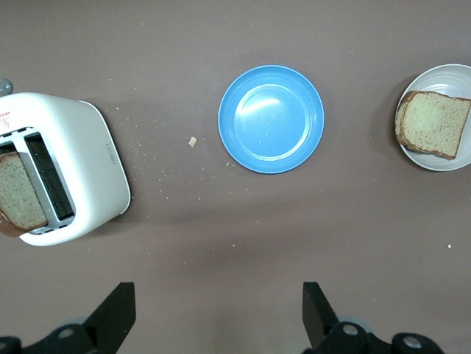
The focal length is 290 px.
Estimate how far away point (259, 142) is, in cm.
55.1
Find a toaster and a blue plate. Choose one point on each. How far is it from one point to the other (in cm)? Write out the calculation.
Toaster: at (61, 138), depth ≈ 40.2 cm
Blue plate: at (270, 110), depth ≈ 54.1 cm
Difference across the image ≈ 32.1 cm
Depth difference = 54.1 - 40.2 = 13.9 cm
Straight-line distance = √(difference across the image² + depth difference²) = √(32.1² + 13.9²) = 35.0 cm
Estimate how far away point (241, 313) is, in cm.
61.1
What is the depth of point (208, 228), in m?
0.58
